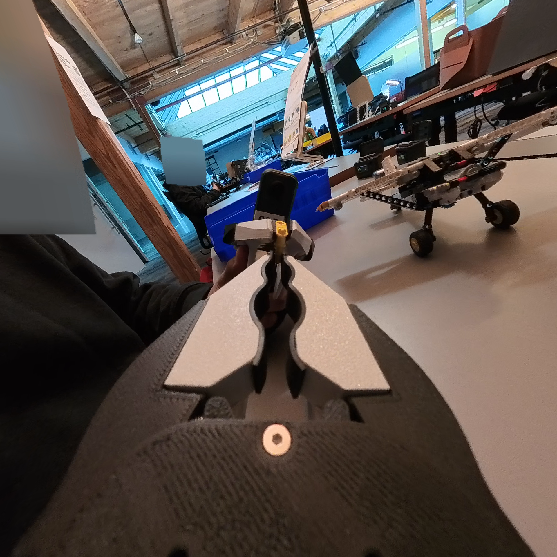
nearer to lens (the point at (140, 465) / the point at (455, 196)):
The point at (140, 465).
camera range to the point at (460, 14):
4674mm.
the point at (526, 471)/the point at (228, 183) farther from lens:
The point at (228, 183).
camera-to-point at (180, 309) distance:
322mm.
